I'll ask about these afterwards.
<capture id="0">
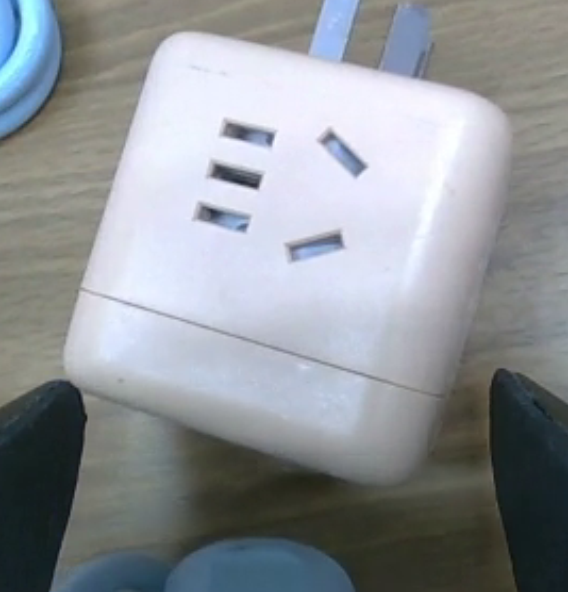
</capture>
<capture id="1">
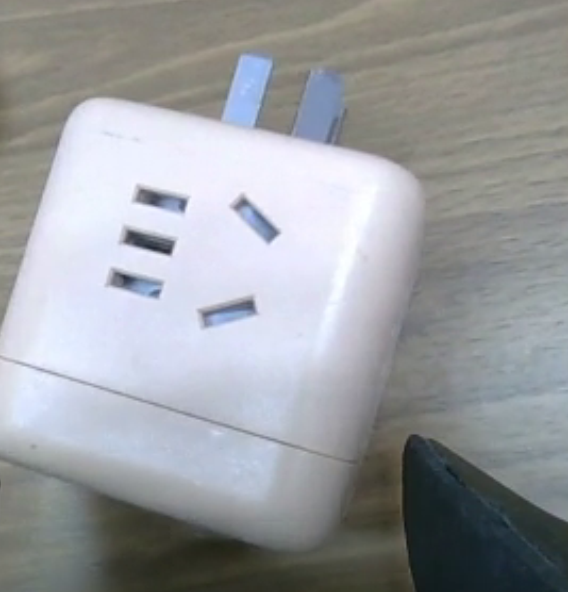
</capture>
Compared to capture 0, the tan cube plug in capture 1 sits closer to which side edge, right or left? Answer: left
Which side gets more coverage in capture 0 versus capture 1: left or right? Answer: left
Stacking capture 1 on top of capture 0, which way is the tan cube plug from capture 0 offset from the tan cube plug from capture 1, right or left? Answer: right
